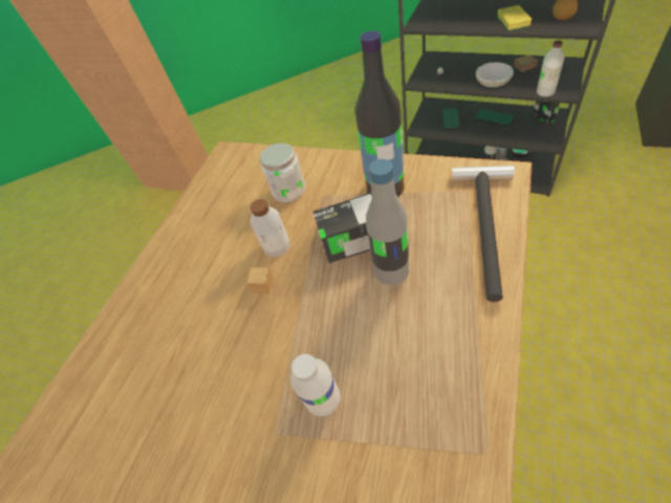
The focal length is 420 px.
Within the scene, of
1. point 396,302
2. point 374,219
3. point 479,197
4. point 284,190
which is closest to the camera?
point 374,219

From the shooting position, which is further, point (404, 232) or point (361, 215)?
point (361, 215)

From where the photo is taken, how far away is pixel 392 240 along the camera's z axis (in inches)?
23.49

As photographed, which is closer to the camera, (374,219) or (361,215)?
(374,219)

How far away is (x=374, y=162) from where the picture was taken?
1.746ft

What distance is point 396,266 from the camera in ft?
2.128

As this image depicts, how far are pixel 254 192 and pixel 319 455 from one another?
0.542 m

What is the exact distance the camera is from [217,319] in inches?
27.80

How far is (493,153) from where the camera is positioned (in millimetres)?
2002

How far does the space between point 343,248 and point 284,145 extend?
24.7 cm

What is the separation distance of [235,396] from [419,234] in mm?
408

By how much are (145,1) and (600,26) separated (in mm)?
2225

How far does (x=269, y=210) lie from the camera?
709mm

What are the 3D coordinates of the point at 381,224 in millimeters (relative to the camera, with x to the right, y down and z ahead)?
(63, -37, 576)

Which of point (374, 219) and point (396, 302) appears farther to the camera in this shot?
point (396, 302)

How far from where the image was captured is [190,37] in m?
2.499

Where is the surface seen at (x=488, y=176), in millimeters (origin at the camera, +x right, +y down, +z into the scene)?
(284, -139, 773)

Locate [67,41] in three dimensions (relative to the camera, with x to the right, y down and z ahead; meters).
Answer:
(-1.109, -0.870, 1.721)

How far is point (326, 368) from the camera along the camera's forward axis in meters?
0.529

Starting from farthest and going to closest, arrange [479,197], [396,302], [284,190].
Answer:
[284,190]
[479,197]
[396,302]

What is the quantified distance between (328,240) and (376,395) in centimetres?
25.4

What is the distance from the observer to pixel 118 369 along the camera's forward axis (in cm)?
67.9

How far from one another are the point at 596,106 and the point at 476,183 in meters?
1.939
